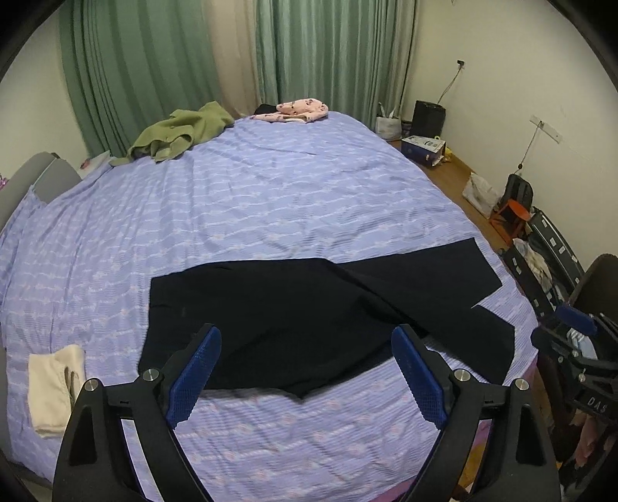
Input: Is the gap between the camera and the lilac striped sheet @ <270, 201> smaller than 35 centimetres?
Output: Nope.
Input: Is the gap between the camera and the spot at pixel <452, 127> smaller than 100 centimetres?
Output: Nope.
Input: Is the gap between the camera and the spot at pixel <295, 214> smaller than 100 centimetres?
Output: Yep.
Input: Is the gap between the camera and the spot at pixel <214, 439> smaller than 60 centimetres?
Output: Yep.
